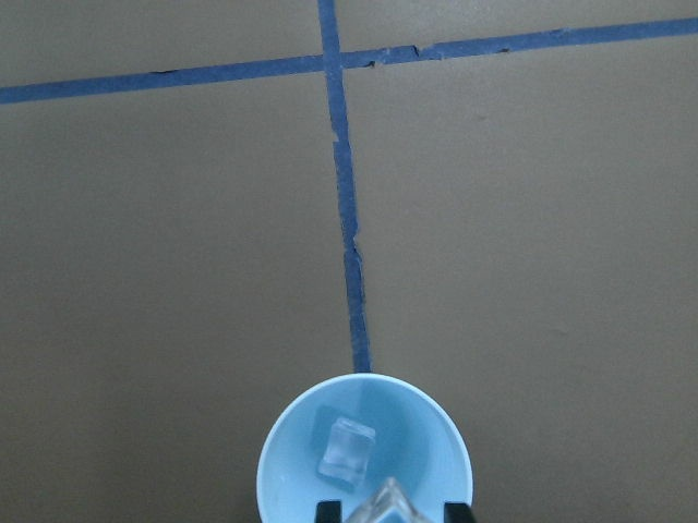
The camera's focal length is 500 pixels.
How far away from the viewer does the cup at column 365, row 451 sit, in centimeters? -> From the viewpoint of this photo, the cup at column 365, row 451 is 25.4 centimeters away.
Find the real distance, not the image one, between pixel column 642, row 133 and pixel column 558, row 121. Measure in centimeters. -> The distance of pixel column 642, row 133 from pixel column 558, row 121 is about 4.7 centimeters.
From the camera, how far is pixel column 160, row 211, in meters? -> Seen from the camera, pixel column 160, row 211 lies at a depth of 0.278 meters.
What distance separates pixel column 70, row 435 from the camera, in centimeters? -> From where the picture was taken, pixel column 70, row 435 is about 26.5 centimeters away.
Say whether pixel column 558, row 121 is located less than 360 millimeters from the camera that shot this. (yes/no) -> Yes
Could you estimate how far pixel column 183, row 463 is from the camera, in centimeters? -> The camera is separated from pixel column 183, row 463 by 26.3 centimeters.
